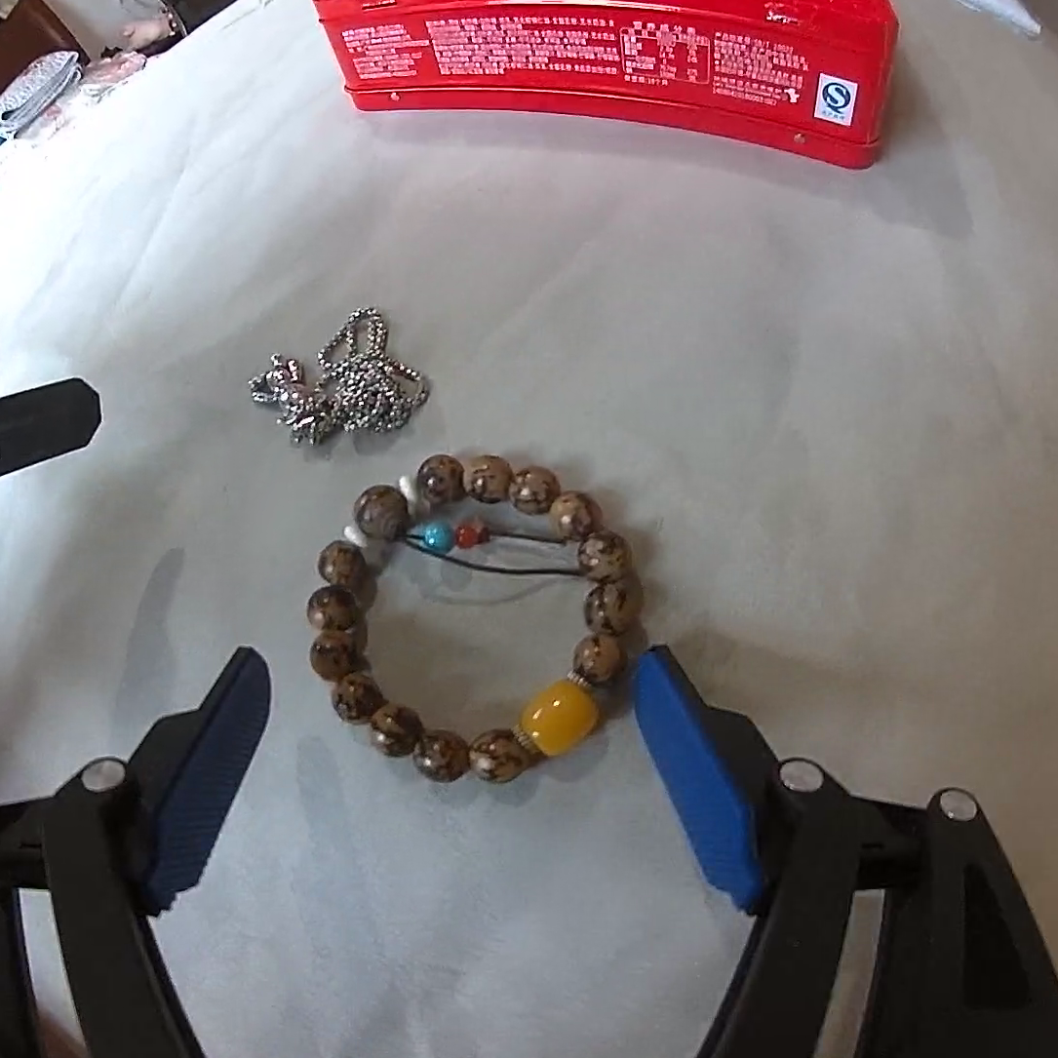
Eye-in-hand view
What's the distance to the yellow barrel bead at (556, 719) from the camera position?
0.111 meters
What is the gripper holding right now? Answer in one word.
Nothing
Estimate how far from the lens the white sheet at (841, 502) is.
0.124 meters
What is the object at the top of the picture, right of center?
A red box with printed text
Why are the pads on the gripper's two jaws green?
They aren't green; they're blue.
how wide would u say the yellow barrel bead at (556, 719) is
0.016 meters
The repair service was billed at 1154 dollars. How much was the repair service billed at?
1154 dollars
